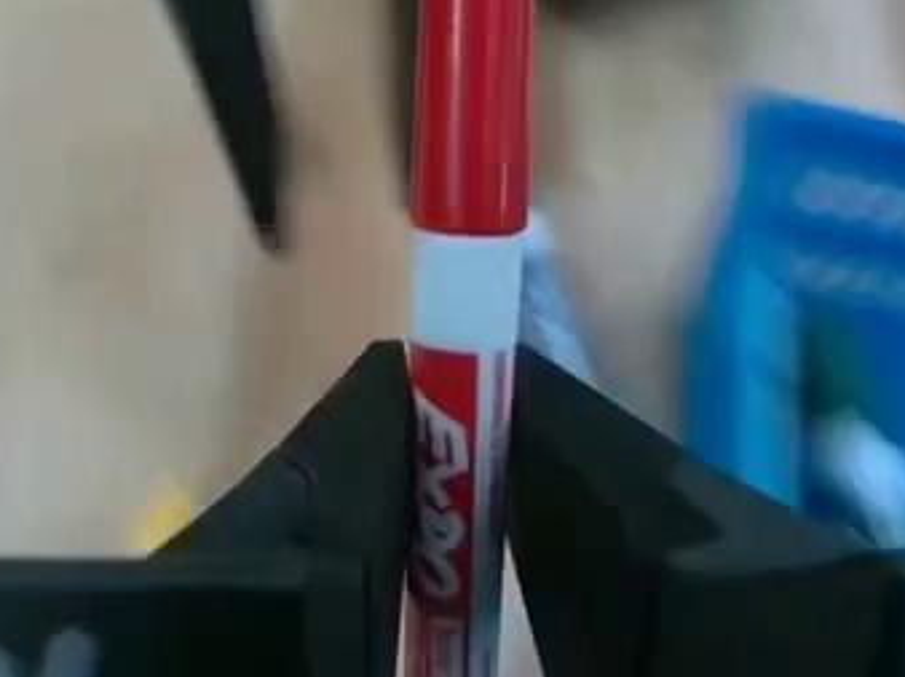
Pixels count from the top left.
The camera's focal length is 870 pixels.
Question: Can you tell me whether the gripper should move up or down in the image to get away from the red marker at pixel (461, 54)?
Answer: down

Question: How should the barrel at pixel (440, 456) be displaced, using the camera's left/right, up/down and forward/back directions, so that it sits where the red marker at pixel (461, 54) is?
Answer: 2 mm right, then 39 mm up, then 5 mm back

